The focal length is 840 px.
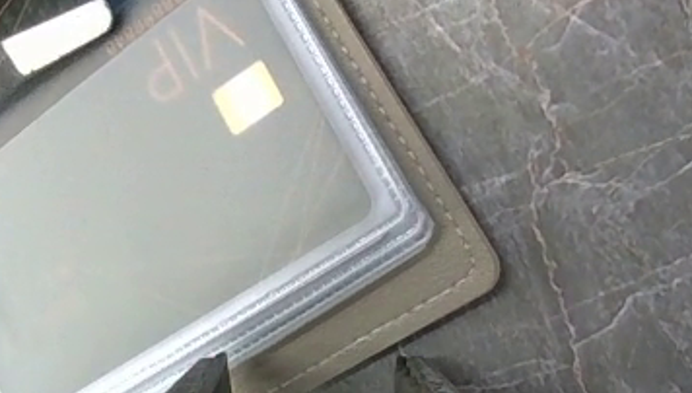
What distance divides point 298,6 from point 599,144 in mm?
55

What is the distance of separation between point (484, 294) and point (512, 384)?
1.7 centimetres

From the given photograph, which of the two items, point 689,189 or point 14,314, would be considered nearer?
point 689,189

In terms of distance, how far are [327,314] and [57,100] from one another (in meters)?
0.063

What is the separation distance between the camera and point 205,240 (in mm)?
147

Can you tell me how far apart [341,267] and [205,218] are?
0.026 metres

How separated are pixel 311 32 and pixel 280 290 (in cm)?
4.4

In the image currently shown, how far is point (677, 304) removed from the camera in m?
0.138

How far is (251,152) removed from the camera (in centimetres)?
14.4

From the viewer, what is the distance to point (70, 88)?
0.503 ft

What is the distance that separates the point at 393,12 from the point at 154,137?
0.047m

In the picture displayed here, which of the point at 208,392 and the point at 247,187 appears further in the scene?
the point at 247,187

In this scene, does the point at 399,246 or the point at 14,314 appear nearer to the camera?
the point at 399,246

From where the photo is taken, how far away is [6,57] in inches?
5.96

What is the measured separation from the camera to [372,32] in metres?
0.150

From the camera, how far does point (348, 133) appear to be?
0.463 feet

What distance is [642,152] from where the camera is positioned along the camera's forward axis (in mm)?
138

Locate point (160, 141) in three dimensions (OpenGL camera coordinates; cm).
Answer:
(-3.3, 1.0, -14.8)

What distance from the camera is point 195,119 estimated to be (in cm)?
14.7

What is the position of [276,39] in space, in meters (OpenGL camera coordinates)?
(-0.012, 0.026, -0.143)

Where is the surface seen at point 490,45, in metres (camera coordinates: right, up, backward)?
(0.024, 0.025, -0.144)
